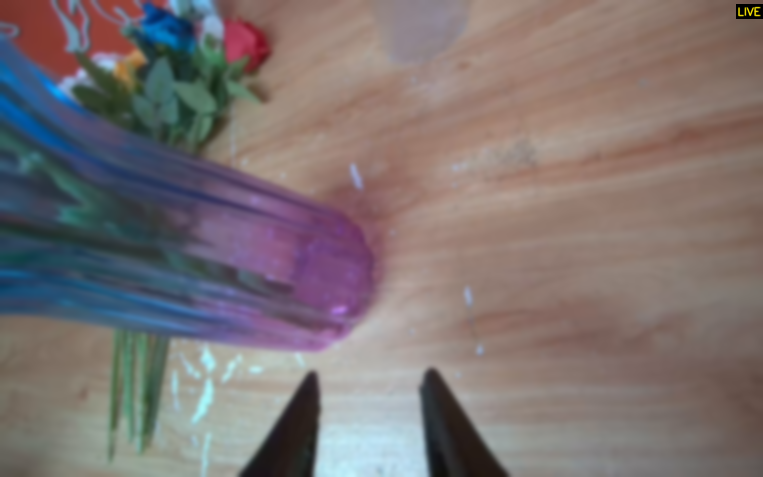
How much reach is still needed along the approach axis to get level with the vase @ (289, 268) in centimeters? 5.8 centimetres
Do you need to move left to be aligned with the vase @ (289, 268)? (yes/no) yes
